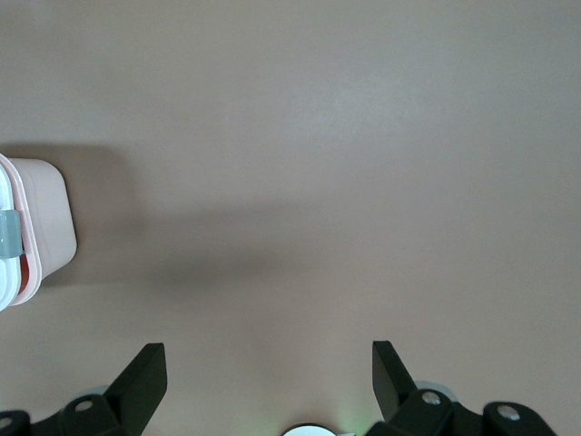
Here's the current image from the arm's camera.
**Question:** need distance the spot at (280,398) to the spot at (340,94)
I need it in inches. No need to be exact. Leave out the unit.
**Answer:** 23

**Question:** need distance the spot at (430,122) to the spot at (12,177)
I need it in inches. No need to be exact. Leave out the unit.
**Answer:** 25

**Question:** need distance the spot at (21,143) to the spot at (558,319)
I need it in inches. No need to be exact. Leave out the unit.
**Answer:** 41

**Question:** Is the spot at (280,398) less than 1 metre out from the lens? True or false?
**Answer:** True.

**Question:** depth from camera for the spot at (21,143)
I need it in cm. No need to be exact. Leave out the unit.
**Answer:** 62

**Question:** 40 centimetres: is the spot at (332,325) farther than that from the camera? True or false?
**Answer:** True.

